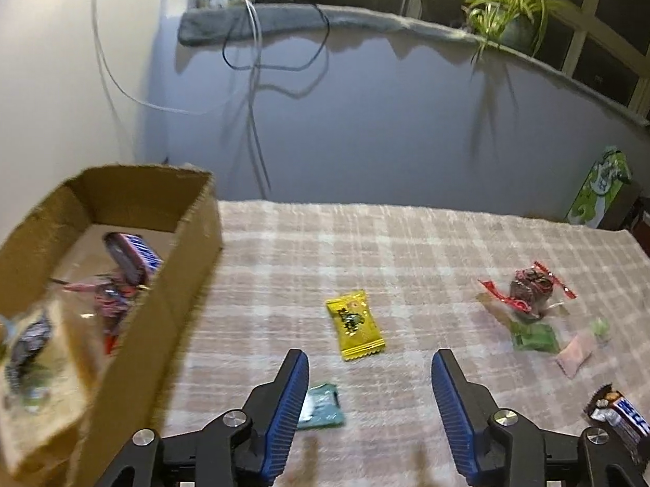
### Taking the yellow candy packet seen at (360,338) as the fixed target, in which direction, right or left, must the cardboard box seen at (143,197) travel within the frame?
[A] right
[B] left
[A]

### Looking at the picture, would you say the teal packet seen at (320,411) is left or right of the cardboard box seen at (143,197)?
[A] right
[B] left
[A]

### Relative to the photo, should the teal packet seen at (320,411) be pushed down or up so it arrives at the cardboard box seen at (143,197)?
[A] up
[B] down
[A]

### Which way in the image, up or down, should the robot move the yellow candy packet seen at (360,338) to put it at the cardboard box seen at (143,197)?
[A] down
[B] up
[B]

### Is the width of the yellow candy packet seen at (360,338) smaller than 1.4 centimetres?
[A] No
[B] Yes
[A]

